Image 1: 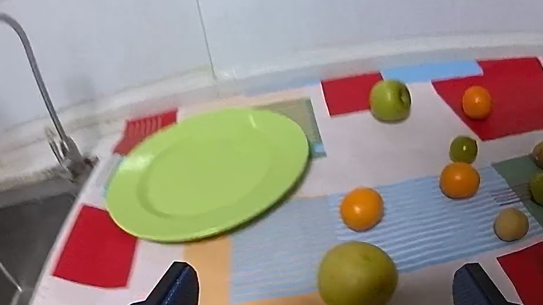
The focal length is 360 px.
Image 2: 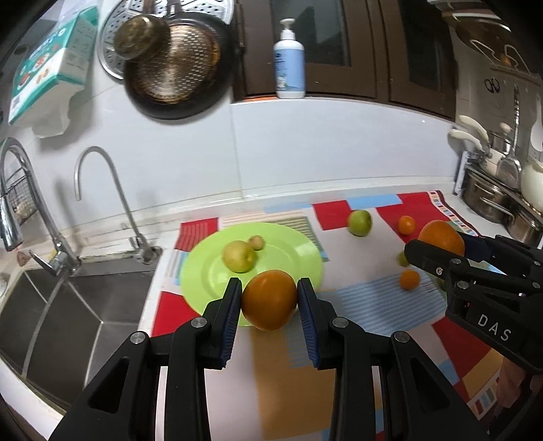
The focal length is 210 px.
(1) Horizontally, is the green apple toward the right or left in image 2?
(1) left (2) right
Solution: 2
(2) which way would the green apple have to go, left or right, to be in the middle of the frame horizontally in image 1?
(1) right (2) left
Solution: 2
